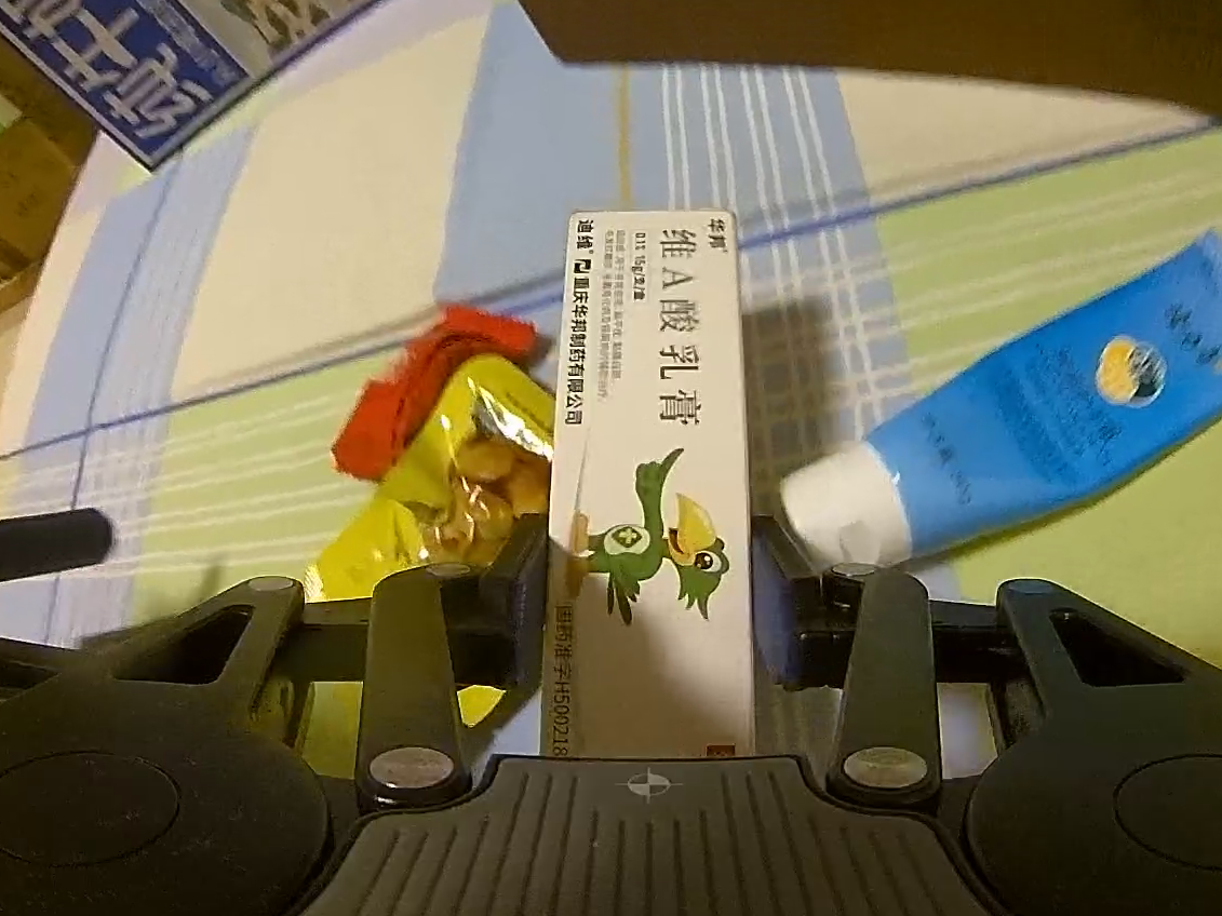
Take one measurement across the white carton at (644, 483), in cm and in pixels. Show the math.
Real size ≈ 3.3 cm
Endpoints: (553, 483), (747, 485)
Size in pixels = √((747 - 553)² + (485 - 483)²) = 194 px
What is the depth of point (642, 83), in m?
0.288
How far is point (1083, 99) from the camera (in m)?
0.216
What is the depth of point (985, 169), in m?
0.219
